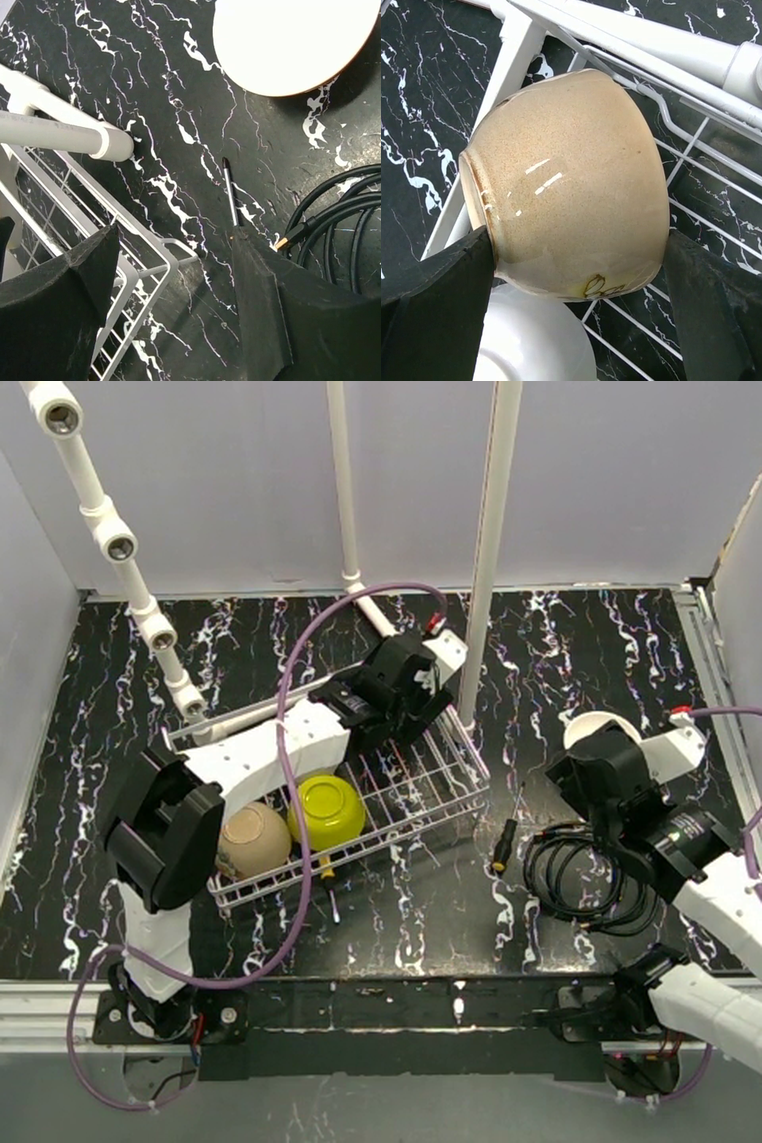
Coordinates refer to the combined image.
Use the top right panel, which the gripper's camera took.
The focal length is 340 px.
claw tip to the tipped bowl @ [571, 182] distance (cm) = 4
